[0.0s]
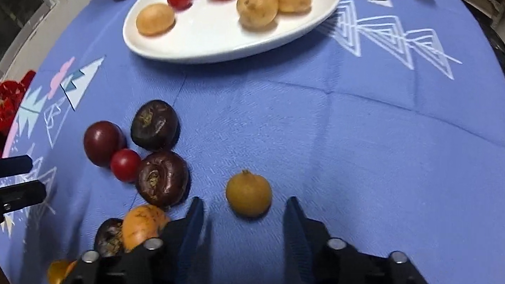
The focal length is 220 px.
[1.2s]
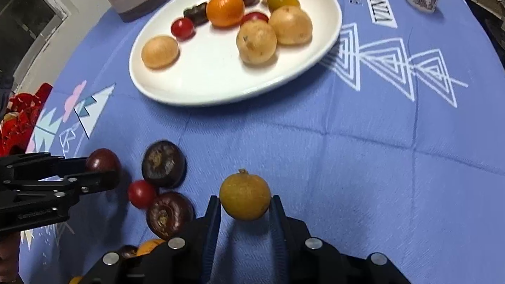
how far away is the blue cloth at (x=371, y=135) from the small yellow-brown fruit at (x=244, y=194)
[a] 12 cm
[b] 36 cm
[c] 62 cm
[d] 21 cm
a
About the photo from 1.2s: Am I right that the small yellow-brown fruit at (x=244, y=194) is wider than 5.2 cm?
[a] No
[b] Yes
a
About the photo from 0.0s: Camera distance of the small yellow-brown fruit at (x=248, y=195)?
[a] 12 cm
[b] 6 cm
a
